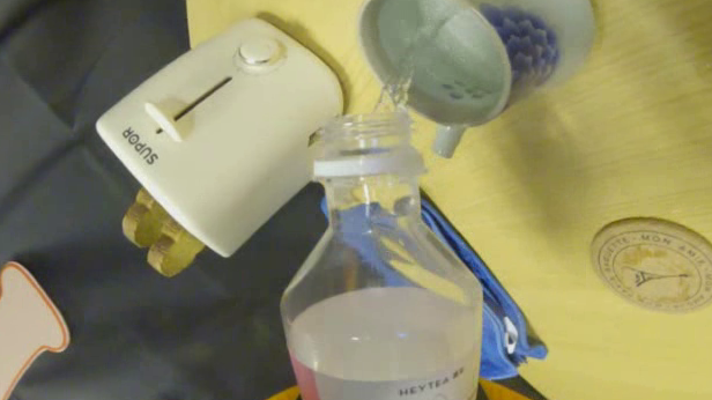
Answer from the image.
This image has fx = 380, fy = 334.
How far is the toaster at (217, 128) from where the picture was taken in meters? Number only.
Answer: 0.261
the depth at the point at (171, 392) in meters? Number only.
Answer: 0.397
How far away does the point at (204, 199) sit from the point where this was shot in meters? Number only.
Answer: 0.251
